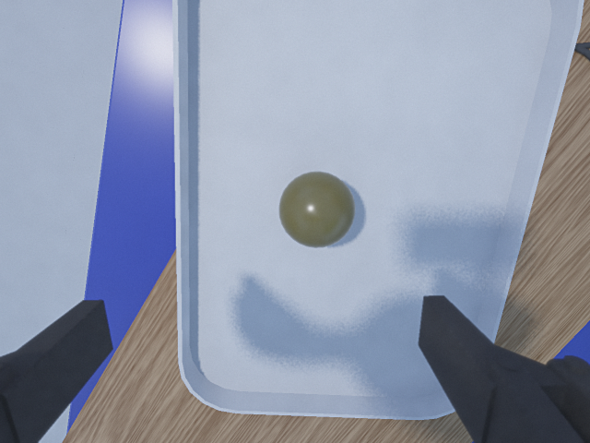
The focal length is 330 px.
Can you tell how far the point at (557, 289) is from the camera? 23.3 centimetres
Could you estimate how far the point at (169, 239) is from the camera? 21.6 centimetres
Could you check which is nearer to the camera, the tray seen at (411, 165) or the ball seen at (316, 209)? The ball
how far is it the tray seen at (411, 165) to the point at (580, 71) 11.0 centimetres
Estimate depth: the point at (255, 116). 19.3 centimetres
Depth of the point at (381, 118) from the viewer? 19.5 centimetres
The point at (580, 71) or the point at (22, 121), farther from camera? The point at (22, 121)
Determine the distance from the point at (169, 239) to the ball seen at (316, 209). 10.7 centimetres
